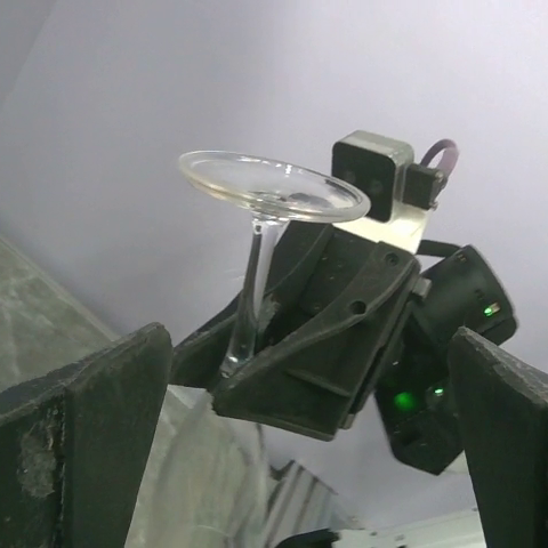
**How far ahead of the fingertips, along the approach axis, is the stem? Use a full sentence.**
Looking down the gripper's axis, the fingertips are behind the stem by 0.059 metres.

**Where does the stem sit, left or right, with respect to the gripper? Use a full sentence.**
Relative to the gripper, the stem is on the left.

